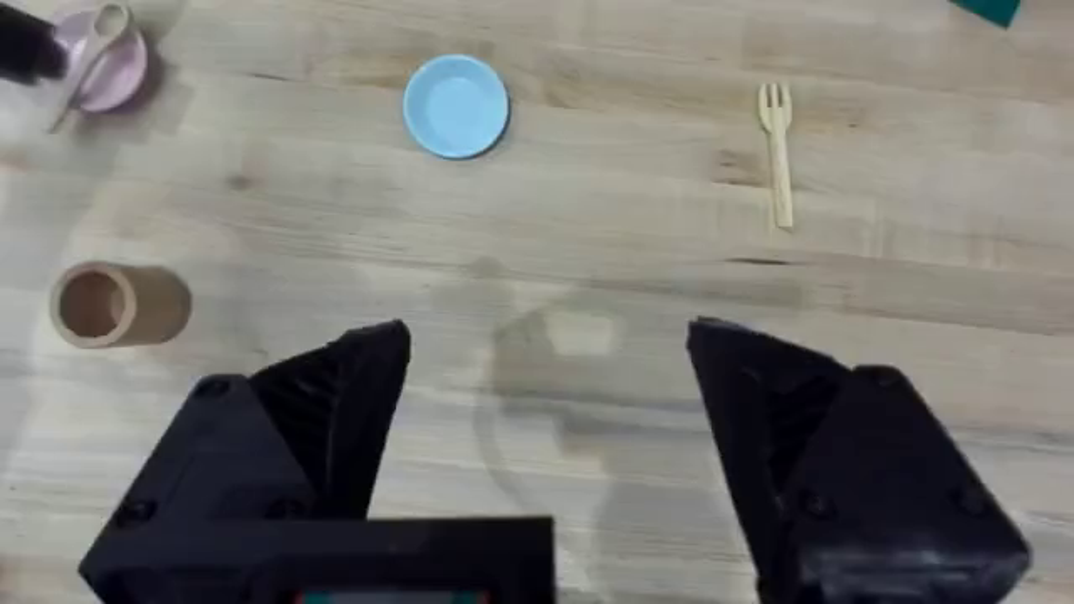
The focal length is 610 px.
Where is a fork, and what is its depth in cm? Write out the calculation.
Pixel: (774, 99)
Edge pixels: (774, 84), (777, 225)
Apparent span = sqrt((777 - 774)^2 + (225 - 84)^2) = 141 px
Real span: about 11.1 cm
Distance from the camera = focal length * real span / apparent span = 610 * 11.1 / 141 = 48.0 cm
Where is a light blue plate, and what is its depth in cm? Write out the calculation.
Pixel: (457, 108)
Edge pixels: (403, 107), (509, 107)
Apparent span = 509 - 403 = 106 px
Real span: about 8.0 cm
Distance from the camera = focal length * real span / apparent span = 610 * 8.0 / 106 = 46.0 cm
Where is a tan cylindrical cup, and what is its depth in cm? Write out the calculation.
Pixel: (121, 304)
Edge pixels: (120, 265), (120, 344)
Apparent span = 344 - 265 = 79 px
Real span: about 5.2 cm
Distance from the camera = focal length * real span / apparent span = 610 * 5.2 / 79 = 40.2 cm
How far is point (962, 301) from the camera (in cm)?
48.2
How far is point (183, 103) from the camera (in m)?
0.468
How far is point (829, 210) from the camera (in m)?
0.482
